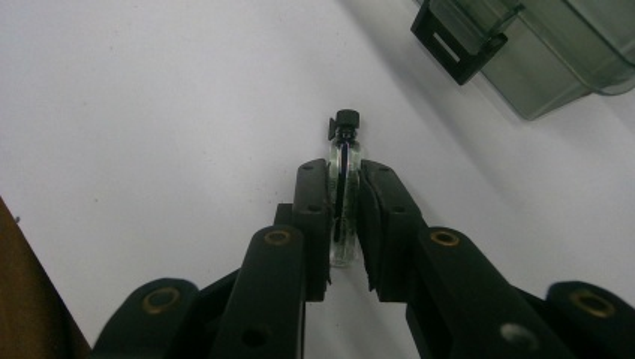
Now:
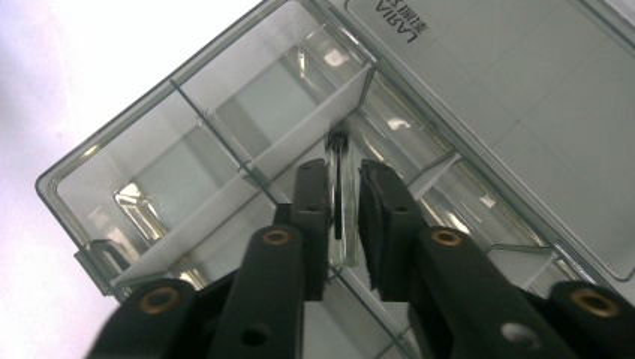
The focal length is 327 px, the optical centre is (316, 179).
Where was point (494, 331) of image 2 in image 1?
on the gripper
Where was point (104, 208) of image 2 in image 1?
out of view
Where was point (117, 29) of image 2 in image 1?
out of view
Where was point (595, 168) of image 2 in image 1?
out of view
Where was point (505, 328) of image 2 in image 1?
on the gripper
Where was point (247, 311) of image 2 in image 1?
on the gripper
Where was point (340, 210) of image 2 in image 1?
moved
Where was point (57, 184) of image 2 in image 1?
out of view
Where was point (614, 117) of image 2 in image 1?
out of view
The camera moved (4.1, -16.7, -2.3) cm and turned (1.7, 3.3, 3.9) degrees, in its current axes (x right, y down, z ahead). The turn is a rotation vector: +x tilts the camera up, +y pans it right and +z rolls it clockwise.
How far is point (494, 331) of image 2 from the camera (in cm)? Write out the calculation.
Match in image 1: it moves with the camera, so can't triangulate
Estimated depth ≈ 4.7 cm
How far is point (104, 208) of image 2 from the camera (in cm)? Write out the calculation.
Match in image 1: out of view, so can't triangulate
Estimated depth ≈ 15.6 cm
